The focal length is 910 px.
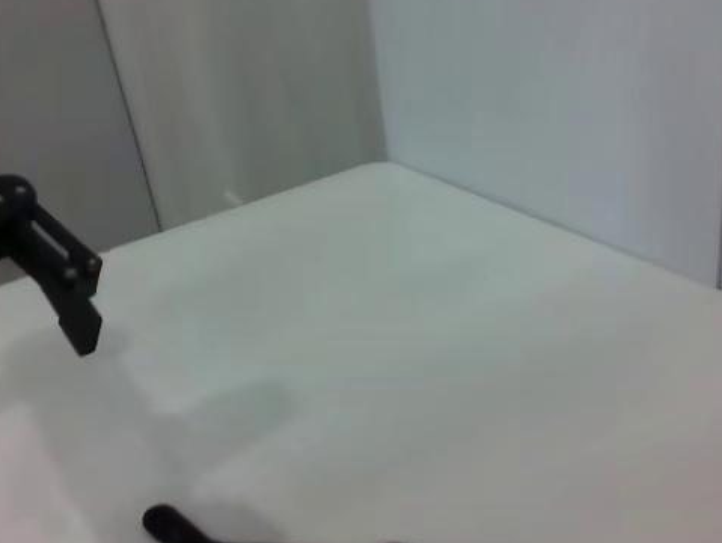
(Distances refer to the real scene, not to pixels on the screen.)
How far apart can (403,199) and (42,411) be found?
37.7cm

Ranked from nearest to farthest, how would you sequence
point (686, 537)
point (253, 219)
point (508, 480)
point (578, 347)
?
1. point (686, 537)
2. point (508, 480)
3. point (578, 347)
4. point (253, 219)

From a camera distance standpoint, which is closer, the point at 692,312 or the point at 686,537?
the point at 686,537

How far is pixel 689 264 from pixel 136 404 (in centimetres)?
37.6

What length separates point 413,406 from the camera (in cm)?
53.5

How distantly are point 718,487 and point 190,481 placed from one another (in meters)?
0.269

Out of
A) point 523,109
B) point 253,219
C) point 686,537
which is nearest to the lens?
point 686,537

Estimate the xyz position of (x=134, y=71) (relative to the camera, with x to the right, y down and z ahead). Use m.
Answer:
(-0.446, -0.394, 1.808)

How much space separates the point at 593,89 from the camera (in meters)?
0.644

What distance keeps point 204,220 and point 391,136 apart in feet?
0.671

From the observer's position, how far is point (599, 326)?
0.591 m

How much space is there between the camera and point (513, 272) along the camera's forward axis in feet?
2.204

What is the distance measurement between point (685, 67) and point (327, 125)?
80.7 cm

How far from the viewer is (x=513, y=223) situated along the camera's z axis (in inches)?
29.35

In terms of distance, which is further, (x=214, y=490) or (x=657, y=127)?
(x=657, y=127)

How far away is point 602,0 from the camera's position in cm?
61.0

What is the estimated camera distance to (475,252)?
707mm

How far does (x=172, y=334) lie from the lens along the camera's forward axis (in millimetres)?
644

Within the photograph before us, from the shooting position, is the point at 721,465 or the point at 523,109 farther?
the point at 523,109

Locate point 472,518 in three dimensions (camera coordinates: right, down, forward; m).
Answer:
(0.054, 0.120, 0.444)

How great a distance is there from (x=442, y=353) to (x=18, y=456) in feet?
0.867

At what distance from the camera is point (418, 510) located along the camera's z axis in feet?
1.485

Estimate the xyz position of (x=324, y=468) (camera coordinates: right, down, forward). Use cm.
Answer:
(-2.0, 10.7, 49.1)
